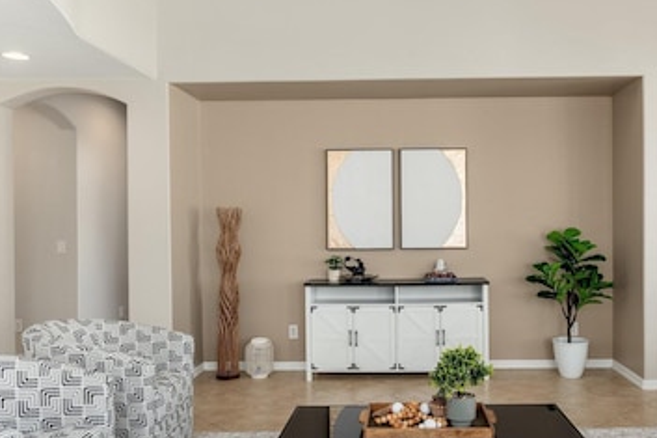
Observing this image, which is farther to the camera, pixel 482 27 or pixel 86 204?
pixel 86 204

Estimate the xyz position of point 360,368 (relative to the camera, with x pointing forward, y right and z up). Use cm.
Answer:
(596, 28, -128)

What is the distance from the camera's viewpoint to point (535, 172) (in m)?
6.14

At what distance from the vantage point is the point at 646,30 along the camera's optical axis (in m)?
5.28

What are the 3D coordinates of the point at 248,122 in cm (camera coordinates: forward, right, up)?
(648, -72, 89)

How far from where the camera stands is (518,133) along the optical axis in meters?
6.17

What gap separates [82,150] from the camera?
735cm

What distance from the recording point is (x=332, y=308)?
597cm

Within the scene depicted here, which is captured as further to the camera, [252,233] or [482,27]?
[252,233]

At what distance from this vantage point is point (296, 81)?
222 inches

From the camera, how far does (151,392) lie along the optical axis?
345cm

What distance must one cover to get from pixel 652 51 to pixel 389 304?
2990 mm

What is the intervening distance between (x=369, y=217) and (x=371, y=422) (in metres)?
3.40

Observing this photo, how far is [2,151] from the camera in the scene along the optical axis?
586 cm

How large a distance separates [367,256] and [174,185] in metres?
1.80

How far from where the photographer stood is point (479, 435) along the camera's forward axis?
283 cm

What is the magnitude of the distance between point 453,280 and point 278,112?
2.22 m

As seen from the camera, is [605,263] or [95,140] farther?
[95,140]

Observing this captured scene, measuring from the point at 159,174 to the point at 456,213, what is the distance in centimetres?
259

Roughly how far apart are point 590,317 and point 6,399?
484 centimetres

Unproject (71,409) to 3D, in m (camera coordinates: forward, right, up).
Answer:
(3.09, -1.09, -0.81)
